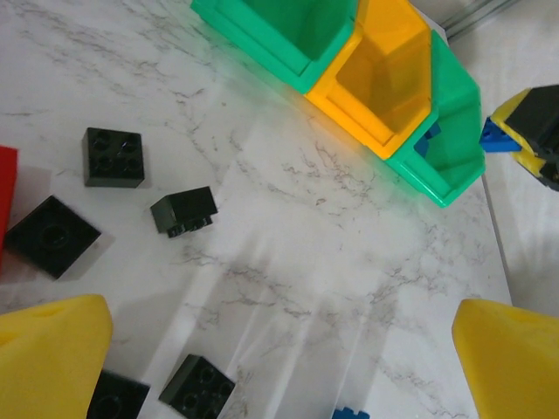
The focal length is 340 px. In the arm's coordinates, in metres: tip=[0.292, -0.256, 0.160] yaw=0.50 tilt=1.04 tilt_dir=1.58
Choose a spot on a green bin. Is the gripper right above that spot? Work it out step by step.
Green bin: pixel (293, 54)
Where the gripper would land: (127, 320)
Offset right in the image ~ 0.091 m
Offset up in the image ~ 0.223 m
Image right, in the arm's axes = (cos(yaw), sin(yaw)) = (cos(0.50), sin(0.50)) = (0.878, 0.479)
Image up, in the arm's axes = (-sin(yaw), cos(yaw)) = (-0.479, 0.878)
Move = offset right * image right + offset up * image up = 0.091 * (0.878, 0.479) + 0.223 * (-0.479, 0.878) = (-0.027, 0.239) m
Goal = tip + move = (0.292, -0.256) + (-0.027, 0.239) = (0.265, -0.017) m
Length of the move = sqrt((-0.027)**2 + 0.239**2) = 0.241 m
Lined up (within 0.02 m)? 0.241 >= 0.02, so no
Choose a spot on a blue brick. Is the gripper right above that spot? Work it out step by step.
Blue brick: pixel (495, 141)
Where the gripper would land: (127, 320)
Offset right in the image ~ 0.284 m
Offset up in the image ~ 0.173 m
Image right, in the arm's axes = (cos(yaw), sin(yaw)) = (cos(0.50), sin(0.50)) = (0.878, 0.479)
Image up, in the arm's axes = (-sin(yaw), cos(yaw)) = (-0.479, 0.878)
Move = offset right * image right + offset up * image up = 0.284 * (0.878, 0.479) + 0.173 * (-0.479, 0.878) = (0.166, 0.288) m
Goal = tip + move = (0.292, -0.256) + (0.166, 0.288) = (0.458, 0.032) m
Length of the move = sqrt(0.166**2 + 0.288**2) = 0.332 m
Lined up (within 0.02 m)? 0.332 >= 0.02, so no
